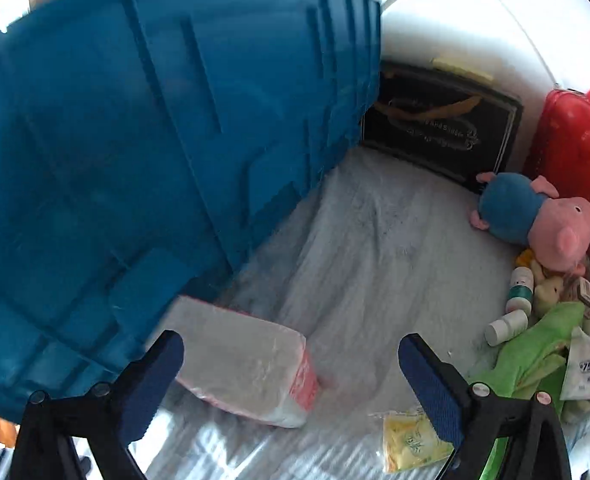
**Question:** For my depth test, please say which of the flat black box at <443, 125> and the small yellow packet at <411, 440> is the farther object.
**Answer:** flat black box

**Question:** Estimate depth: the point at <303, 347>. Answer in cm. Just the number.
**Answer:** 11.9

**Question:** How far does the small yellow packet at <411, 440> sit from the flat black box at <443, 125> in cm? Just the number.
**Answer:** 40.2

